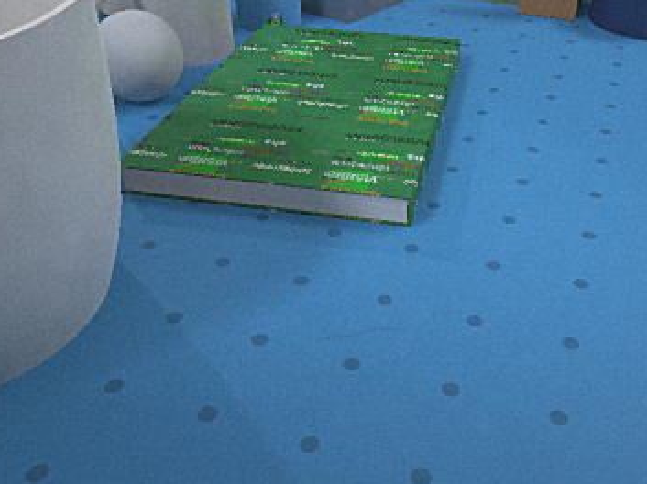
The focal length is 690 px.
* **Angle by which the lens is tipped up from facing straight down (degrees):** 54°
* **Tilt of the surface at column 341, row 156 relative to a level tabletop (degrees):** 0°
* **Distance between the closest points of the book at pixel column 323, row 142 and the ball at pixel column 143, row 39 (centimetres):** 1.7 cm
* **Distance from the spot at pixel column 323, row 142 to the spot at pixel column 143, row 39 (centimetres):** 13.7 cm
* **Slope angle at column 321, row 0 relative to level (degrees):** 89°
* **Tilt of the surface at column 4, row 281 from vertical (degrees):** 10°
